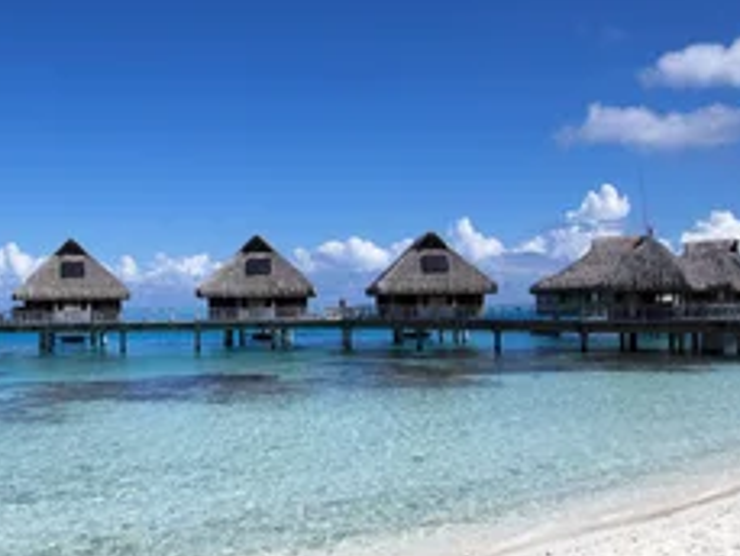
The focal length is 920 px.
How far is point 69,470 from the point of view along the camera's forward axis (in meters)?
13.1

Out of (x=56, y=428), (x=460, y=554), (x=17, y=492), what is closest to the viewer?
(x=460, y=554)

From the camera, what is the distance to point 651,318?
39.1 m

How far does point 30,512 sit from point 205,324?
30.7 metres

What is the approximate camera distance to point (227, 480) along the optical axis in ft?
41.4

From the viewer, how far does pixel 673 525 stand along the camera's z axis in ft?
31.8

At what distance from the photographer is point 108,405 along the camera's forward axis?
21829 mm

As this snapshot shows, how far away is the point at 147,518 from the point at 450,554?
3567mm

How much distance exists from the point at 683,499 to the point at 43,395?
692 inches

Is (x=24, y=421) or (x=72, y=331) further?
(x=72, y=331)

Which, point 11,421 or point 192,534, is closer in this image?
point 192,534

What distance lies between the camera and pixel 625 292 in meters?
40.8

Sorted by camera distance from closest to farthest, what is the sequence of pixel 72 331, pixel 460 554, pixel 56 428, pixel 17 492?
pixel 460 554 → pixel 17 492 → pixel 56 428 → pixel 72 331

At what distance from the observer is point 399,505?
11151 mm

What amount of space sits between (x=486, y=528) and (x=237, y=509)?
9.53 ft

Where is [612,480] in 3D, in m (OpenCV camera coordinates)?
(3.14, 2.75, 12.92)

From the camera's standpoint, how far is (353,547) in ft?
30.3

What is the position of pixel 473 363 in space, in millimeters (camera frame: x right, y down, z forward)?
(3779, 3433, 36863)

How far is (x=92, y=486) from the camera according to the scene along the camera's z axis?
1199 centimetres

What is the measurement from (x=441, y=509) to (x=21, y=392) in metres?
17.3

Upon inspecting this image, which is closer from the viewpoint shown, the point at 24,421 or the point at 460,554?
the point at 460,554

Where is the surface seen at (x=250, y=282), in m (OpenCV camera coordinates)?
(-5.79, 0.30, 43.01)

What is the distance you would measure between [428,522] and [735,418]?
11.4m
